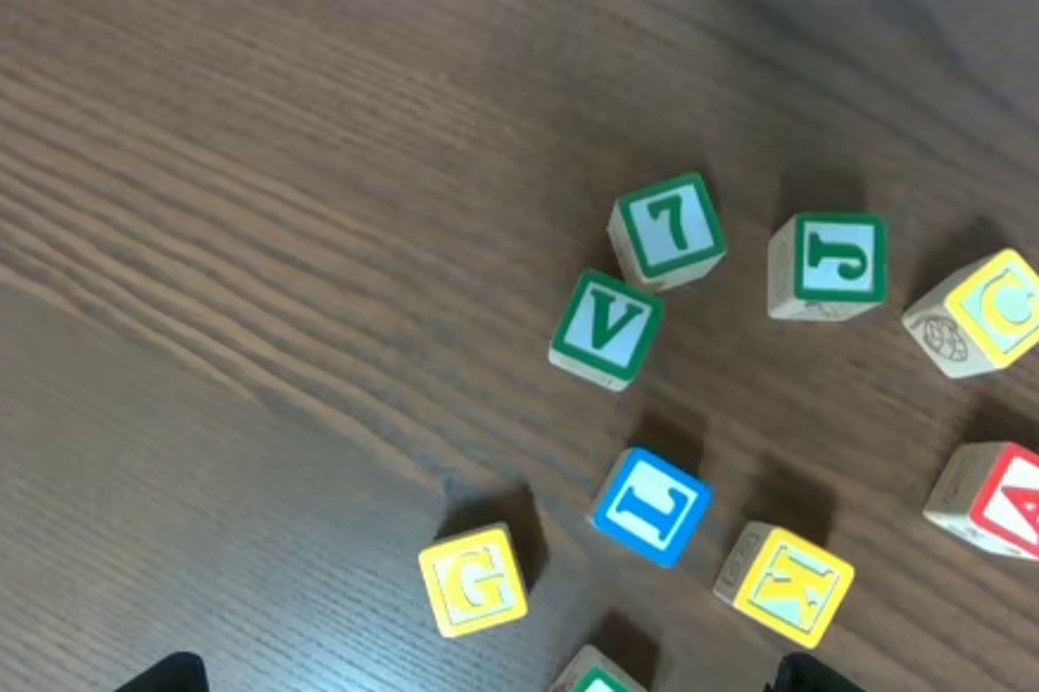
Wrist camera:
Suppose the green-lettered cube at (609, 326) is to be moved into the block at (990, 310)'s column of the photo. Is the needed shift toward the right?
yes

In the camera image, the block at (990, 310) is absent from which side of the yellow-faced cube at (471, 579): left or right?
left

